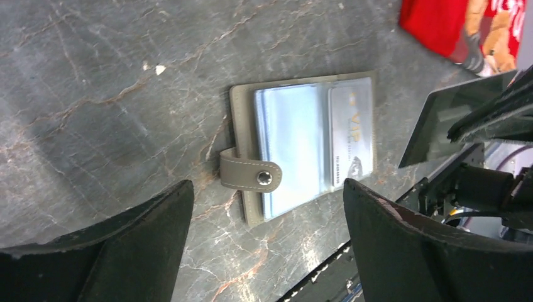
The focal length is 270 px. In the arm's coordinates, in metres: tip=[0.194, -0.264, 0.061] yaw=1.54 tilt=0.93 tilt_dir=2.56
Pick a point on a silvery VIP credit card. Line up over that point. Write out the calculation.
Silvery VIP credit card: at (350, 97)
Where the gripper would land: (238, 175)
Offset right in the picture ~ 0.113 m
Offset up in the picture ~ 0.054 m
Picture right, in the arm's axes = (cos(yaw), sin(yaw)) = (cos(1.54), sin(1.54)) = (0.031, 1.000)
Picture up, in the arm's axes = (-sin(yaw), cos(yaw)) = (-1.000, 0.031)
Move = offset right * picture right + offset up * picture up = 0.113 * (0.031, 1.000) + 0.054 * (-1.000, 0.031) = (-0.050, 0.115) m
Goal = tip + move = (0.194, -0.264) + (-0.050, 0.115) = (0.144, -0.149) m
Distance to move = sqrt((-0.050)**2 + 0.115**2) = 0.125 m
Lined up before moving (within 0.02 m)? 0.125 >= 0.02, so no
